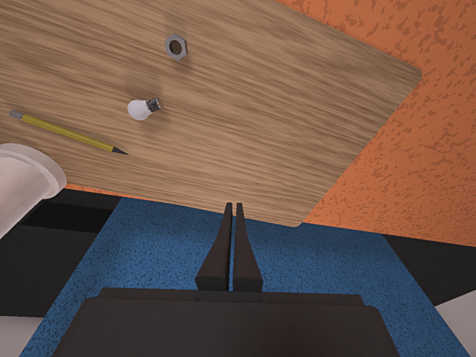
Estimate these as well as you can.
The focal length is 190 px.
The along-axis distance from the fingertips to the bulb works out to 12 centimeters.
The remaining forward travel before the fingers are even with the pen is 12 centimeters.
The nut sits 17 centimeters from the gripper's fingertips.
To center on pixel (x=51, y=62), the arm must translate left.
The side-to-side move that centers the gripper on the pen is 22 centimeters left.
